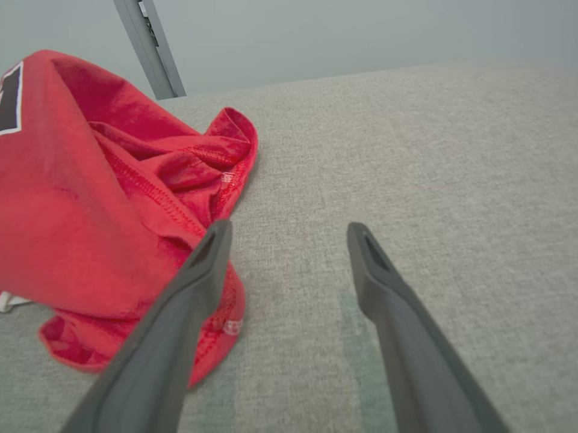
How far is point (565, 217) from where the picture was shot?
0.479 feet

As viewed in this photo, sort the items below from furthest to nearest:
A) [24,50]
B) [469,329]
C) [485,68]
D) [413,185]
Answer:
[24,50]
[485,68]
[413,185]
[469,329]

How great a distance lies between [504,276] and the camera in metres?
0.13

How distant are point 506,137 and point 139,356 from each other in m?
0.24

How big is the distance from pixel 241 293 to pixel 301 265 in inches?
1.21

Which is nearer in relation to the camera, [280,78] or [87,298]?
[87,298]

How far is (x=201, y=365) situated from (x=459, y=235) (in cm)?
13.1

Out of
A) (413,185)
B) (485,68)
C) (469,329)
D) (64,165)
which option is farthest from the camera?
(485,68)

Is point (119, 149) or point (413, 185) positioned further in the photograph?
point (413, 185)

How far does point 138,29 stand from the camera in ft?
1.72

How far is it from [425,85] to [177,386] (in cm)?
30.1

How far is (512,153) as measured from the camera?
0.607 ft

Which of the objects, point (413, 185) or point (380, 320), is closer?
point (380, 320)

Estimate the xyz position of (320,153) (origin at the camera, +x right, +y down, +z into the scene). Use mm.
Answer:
(21, -44, 203)

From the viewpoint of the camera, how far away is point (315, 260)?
0.470 feet

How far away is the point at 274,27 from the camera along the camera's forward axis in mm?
526

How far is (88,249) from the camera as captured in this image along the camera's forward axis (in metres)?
0.13

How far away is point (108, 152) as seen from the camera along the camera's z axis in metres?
0.15

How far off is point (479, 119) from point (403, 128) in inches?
2.28

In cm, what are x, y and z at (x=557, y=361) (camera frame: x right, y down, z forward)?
(9.9, 5.4, 10.4)

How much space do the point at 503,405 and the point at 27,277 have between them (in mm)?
199

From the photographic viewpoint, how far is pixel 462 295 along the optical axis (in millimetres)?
124

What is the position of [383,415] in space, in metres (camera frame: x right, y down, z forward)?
(0.033, 0.069, 0.100)
